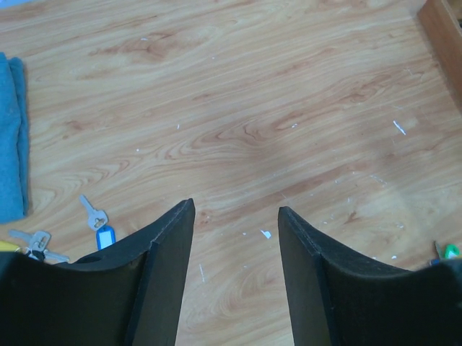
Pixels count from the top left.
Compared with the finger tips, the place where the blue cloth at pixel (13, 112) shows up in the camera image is higher.
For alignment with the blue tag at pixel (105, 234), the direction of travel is left.
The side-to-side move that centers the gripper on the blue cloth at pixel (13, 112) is 30.1 centimeters left.
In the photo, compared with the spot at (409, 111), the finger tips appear lower.
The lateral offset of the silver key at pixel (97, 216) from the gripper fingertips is 17.9 centimeters left.
